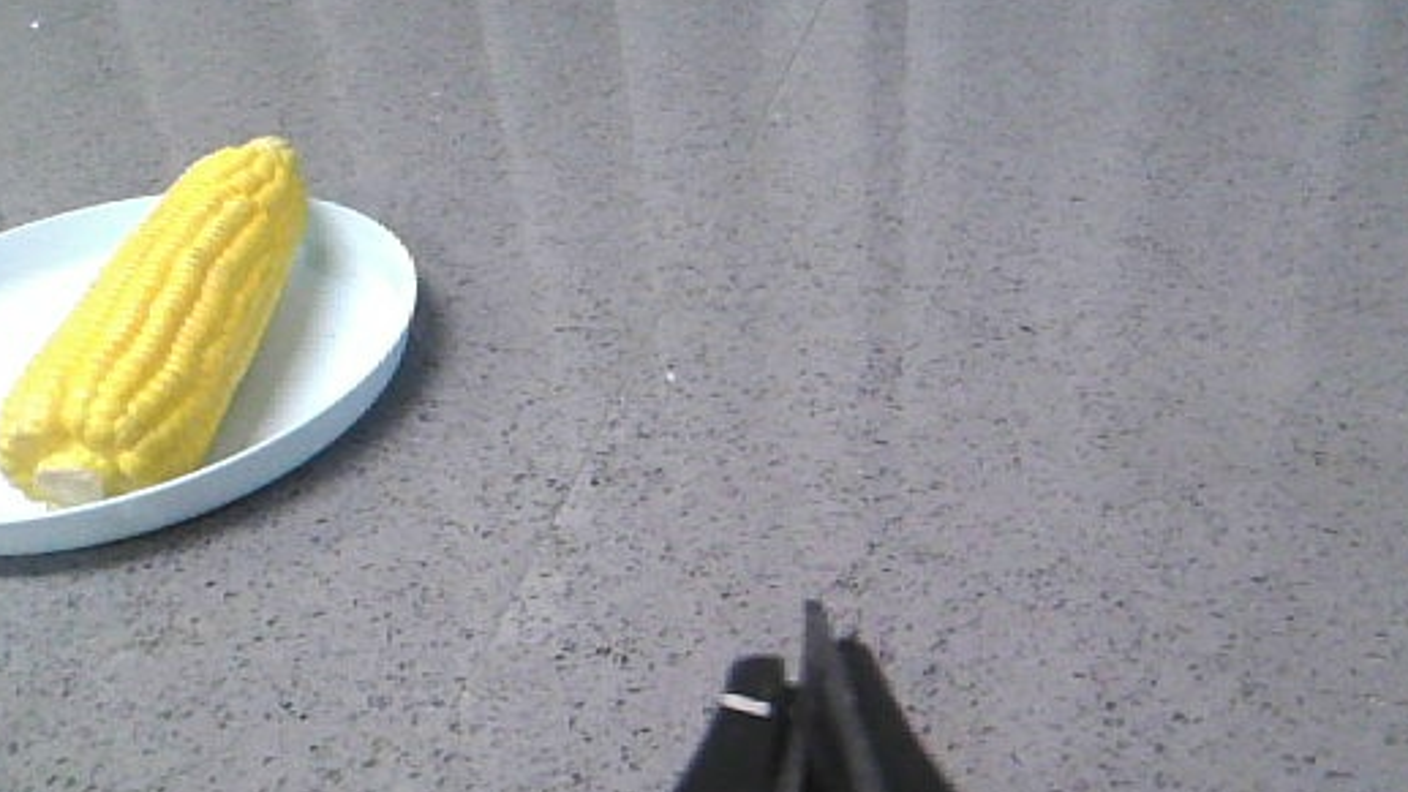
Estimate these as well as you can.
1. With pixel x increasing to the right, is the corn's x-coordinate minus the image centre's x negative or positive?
Negative.
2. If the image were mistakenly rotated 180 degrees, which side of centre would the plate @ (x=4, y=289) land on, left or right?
Right.
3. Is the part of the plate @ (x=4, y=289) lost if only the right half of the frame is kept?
Yes.
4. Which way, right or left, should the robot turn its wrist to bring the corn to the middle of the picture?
Left.
